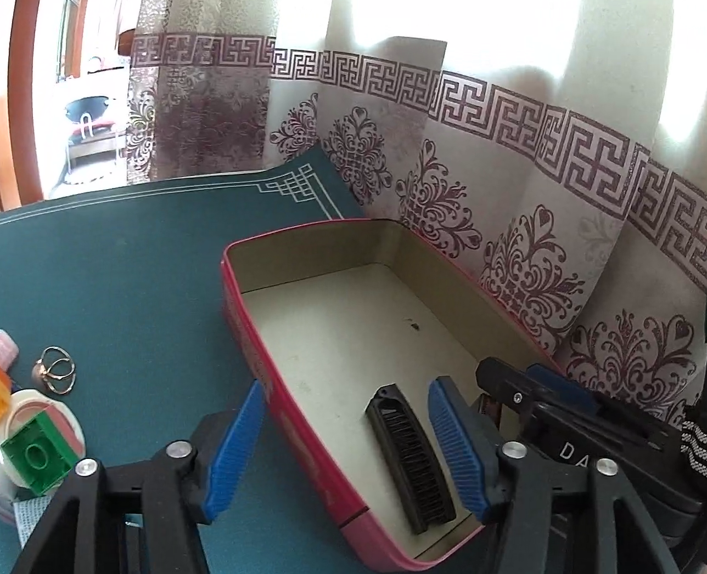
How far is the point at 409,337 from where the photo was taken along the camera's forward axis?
28.7 centimetres

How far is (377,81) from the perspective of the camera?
34.8cm

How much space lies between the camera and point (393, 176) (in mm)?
386

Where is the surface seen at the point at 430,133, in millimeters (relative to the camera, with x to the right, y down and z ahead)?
(71, -141, 281)

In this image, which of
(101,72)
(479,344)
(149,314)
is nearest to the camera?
(149,314)

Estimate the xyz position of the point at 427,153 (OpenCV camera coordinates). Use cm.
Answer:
(6.9, -12.5, 29.2)

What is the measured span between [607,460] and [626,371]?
0.152 meters

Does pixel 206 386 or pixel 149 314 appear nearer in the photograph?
pixel 206 386

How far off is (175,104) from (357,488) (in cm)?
48.6

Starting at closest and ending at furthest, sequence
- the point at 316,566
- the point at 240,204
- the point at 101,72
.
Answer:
the point at 316,566 → the point at 240,204 → the point at 101,72

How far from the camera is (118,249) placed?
0.289m

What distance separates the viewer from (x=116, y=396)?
18.2 cm

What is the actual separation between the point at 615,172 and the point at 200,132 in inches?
19.12

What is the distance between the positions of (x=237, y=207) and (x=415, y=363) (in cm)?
28.3

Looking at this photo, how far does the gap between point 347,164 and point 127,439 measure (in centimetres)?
40.7

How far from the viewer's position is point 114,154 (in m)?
2.449

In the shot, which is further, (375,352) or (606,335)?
(375,352)

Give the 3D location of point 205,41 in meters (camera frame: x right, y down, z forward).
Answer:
(-0.191, -0.326, 0.326)

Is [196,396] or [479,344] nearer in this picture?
[196,396]

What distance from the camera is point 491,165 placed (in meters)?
0.260

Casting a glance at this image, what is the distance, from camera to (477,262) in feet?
1.015

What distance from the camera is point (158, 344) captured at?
225mm

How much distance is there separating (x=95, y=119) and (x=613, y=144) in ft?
10.453
